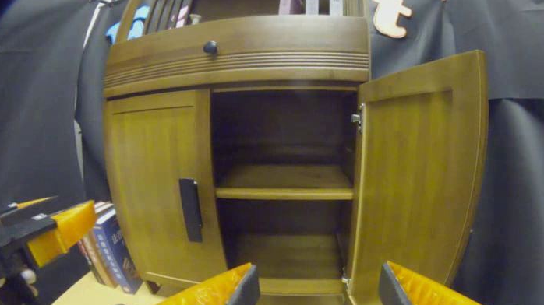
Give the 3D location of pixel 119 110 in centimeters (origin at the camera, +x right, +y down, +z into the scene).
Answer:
(-33.8, -10.9, 46.1)

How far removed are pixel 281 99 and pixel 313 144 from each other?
18.4 centimetres

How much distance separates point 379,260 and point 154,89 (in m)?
0.537

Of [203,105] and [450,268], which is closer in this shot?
[450,268]

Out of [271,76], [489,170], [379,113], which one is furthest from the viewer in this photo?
[489,170]

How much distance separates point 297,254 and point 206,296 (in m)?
0.618

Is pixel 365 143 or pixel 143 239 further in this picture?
pixel 143 239

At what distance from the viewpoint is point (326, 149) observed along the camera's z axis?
0.743m

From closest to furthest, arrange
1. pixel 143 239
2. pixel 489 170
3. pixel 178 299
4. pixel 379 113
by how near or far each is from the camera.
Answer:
pixel 178 299, pixel 379 113, pixel 143 239, pixel 489 170

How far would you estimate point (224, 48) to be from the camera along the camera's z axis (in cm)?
42.5

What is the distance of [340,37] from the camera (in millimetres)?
396

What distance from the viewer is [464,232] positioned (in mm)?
150

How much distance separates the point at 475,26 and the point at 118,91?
4.145ft

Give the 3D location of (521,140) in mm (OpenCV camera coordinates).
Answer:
(768, -69, 481)

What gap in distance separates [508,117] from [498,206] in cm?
37.1

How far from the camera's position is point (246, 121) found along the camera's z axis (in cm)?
75.2

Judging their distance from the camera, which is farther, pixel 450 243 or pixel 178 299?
pixel 450 243

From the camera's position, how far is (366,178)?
1.293 ft

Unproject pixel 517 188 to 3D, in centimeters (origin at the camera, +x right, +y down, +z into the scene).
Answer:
(77.2, 11.5, 49.4)

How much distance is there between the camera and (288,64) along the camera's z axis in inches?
16.29

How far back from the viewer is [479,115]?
0.138m

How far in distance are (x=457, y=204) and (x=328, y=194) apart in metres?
0.278

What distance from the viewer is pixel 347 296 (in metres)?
0.470
